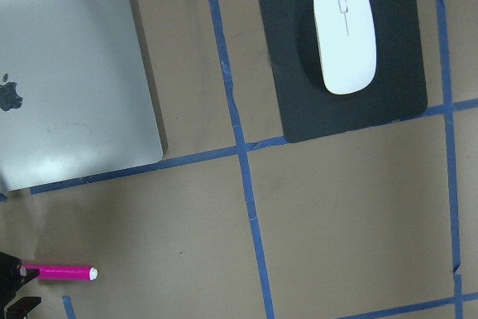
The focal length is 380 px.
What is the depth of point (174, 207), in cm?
45.5
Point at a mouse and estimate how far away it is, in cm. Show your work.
Position in the image: (346, 45)
Endpoints: (319, 48), (375, 41)
Size in pixels = sqrt((375 - 319)^2 + (48 - 41)^2) = 56 px
Physical size ≈ 6.0 cm
Depth = focal length * physical size / size in pixels = 380 * 6.0 / 56 = 40.7 cm
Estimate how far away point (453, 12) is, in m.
0.412
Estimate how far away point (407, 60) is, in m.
0.422
